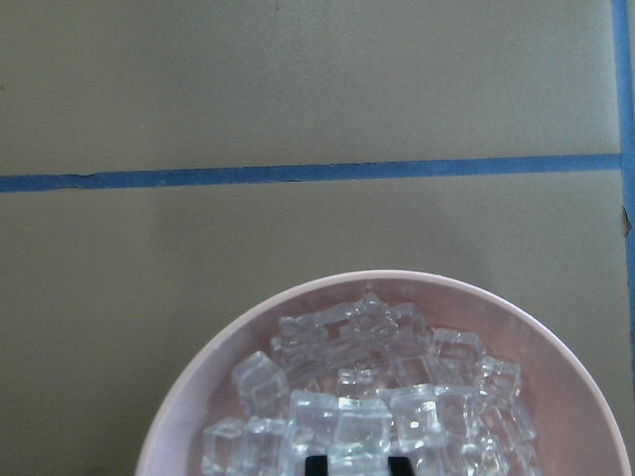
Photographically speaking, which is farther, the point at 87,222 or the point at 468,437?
the point at 87,222

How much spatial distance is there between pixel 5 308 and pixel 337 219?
205 millimetres

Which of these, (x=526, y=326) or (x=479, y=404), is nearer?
(x=526, y=326)

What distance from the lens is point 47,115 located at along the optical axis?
0.275m

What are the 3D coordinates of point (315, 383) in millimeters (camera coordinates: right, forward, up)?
(-2, 237, -76)

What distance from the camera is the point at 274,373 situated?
23.4cm

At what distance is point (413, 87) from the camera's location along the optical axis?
285 mm

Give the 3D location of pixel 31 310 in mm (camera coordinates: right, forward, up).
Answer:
(-171, 272, -44)

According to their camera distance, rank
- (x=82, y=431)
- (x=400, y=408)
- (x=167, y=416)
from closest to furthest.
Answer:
(x=167, y=416) → (x=400, y=408) → (x=82, y=431)

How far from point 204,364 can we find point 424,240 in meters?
0.156

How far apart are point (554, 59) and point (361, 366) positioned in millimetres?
225

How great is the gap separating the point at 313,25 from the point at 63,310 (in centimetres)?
23.0

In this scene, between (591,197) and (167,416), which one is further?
(591,197)

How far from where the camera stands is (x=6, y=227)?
0.272 meters

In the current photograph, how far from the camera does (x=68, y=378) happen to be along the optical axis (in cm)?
27.1

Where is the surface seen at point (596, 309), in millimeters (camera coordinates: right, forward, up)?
(174, 287, -46)

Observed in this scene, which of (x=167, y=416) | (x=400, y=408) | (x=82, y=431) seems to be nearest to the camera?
(x=167, y=416)

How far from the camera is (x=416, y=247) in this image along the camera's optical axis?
283mm

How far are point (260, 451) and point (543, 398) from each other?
0.453 feet

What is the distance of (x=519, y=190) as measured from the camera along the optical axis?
0.286 m

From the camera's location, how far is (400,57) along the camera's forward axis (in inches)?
11.24

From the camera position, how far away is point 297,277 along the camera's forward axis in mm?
279

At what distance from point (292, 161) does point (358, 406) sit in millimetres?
145
